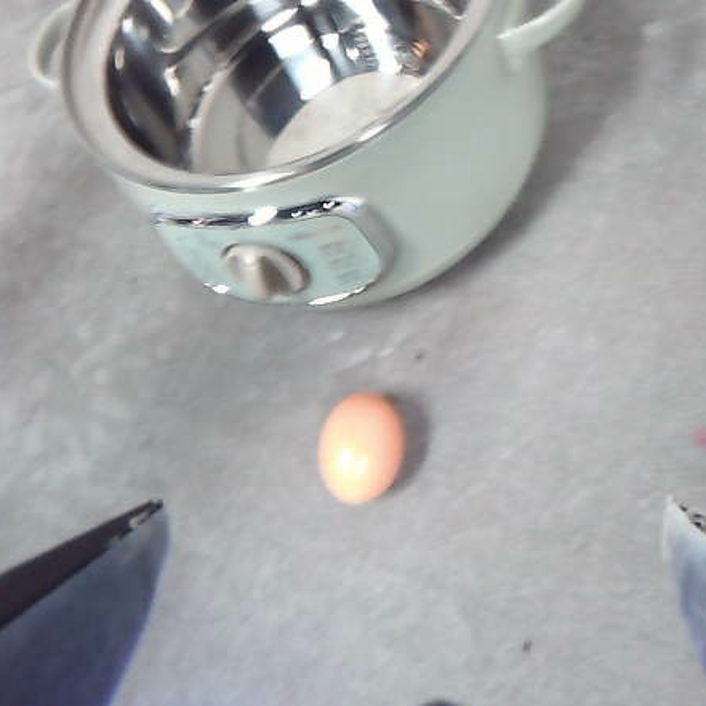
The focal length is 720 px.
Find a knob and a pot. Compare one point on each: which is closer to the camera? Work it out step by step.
Knob: at (264, 271), depth ≈ 34.7 cm
Pot: at (417, 135), depth ≈ 31.4 cm
Comparison: 31.4 < 34.7
Answer: pot
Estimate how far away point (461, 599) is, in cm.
35.8
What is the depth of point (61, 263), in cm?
51.1
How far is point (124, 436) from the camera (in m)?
0.445
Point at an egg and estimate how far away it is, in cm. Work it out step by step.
Position in the image: (364, 428)
Edge pixels: (362, 393), (362, 503)
Size in pixels = 503 − 393 = 110 px
True size ≈ 5.7 cm
Distance from the camera = focal length × true size ÷ size in pixels = 720 × 5.7 ÷ 110 = 37.3 cm
